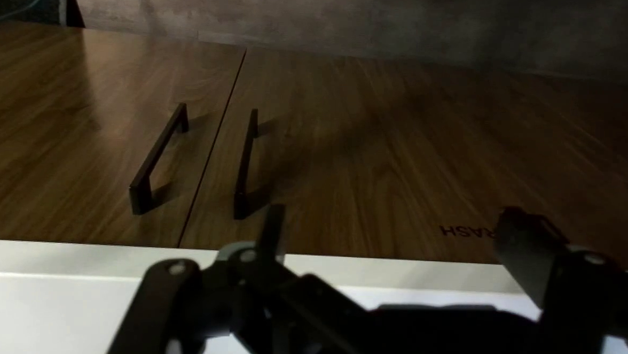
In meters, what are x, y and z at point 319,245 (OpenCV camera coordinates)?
(0.005, 0.070, 0.399)

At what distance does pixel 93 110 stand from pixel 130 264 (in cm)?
36.0

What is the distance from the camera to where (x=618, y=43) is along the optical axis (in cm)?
109.6

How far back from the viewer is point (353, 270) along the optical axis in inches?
14.35

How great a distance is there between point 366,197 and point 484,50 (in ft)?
2.715

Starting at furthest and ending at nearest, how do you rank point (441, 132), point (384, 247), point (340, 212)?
point (441, 132), point (340, 212), point (384, 247)

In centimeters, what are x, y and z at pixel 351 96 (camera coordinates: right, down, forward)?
(7.2, -15.5, 75.7)

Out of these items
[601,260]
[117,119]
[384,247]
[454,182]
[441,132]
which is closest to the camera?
[601,260]

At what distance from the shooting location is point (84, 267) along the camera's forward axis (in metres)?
0.331

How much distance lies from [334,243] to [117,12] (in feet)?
3.097

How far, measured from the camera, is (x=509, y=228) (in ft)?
0.490

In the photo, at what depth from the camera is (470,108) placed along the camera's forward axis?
767mm

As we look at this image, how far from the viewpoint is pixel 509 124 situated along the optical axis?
72.0 centimetres

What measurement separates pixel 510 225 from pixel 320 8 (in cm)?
97.9

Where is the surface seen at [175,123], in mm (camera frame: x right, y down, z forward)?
(-188, -72, 535)

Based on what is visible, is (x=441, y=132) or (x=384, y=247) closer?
(x=384, y=247)

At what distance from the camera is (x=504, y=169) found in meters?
0.573

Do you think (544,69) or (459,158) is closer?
(459,158)

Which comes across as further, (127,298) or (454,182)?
(454,182)

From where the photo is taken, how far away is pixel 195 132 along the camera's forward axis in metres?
0.573

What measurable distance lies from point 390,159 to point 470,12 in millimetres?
688

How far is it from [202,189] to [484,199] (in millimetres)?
351

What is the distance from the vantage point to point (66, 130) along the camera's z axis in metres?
0.541
